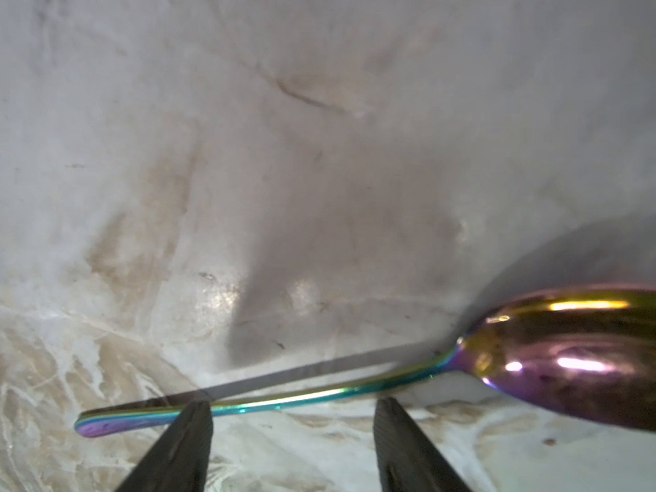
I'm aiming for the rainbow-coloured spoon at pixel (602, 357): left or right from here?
Right
